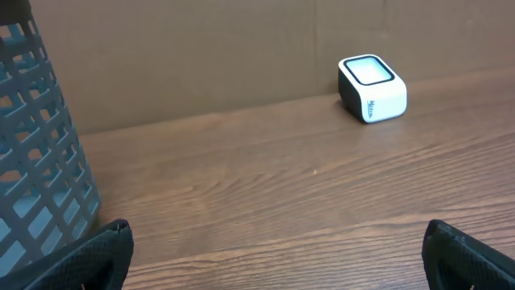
What is the distance that the fingertips are from the grey basket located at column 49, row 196?
[A] 24.3 centimetres
[B] 13.2 centimetres

A

